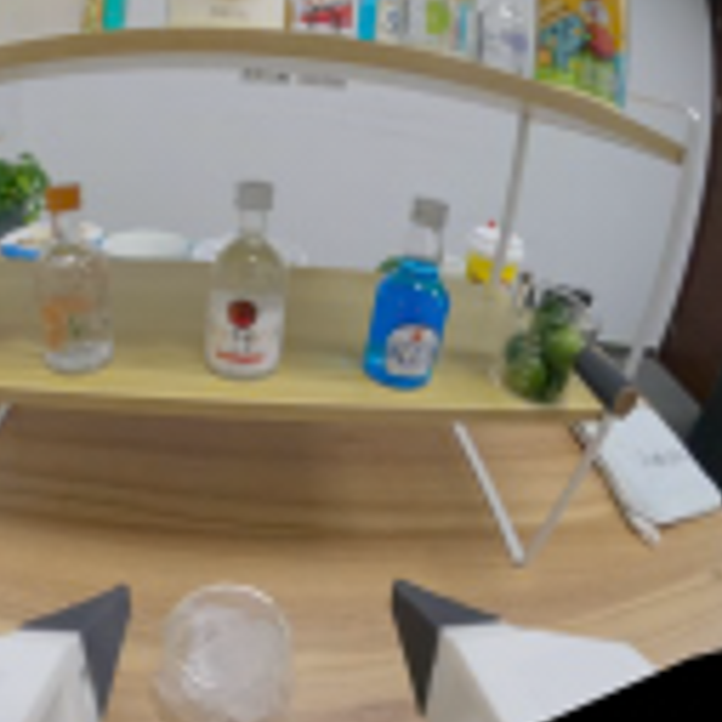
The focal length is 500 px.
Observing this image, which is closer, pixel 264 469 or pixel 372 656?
pixel 372 656

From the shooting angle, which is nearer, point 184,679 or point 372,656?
point 184,679

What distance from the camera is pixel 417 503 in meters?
0.422

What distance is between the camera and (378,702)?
25.8cm

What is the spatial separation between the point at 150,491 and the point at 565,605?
1.169 feet

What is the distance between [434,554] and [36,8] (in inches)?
17.15

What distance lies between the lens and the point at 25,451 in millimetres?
367

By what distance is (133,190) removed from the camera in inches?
70.50

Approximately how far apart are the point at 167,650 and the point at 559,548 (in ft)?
1.115

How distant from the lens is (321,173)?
192.0 centimetres

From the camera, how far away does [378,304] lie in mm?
262

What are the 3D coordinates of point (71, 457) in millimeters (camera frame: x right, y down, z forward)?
(-250, 88, 377)

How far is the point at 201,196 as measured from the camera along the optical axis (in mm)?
1870

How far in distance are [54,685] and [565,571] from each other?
0.408 meters

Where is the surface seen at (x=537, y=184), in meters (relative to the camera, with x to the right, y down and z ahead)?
(0.859, -0.800, 2.123)

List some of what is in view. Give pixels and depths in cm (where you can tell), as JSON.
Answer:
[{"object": "red label", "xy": [247, 292], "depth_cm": 22.6}, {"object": "table", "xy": [184, 486], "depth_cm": 38.4}, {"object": "clear round bottle", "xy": [71, 292]}, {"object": "blue bottle", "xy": [406, 309], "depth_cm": 25.0}, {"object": "yellow packet", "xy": [577, 14], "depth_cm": 18.4}, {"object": "glass", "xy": [224, 662]}]

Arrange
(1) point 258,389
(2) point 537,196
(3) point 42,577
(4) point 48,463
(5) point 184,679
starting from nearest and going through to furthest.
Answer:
(5) point 184,679 → (1) point 258,389 → (3) point 42,577 → (4) point 48,463 → (2) point 537,196

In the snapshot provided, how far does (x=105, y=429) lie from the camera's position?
0.421 metres
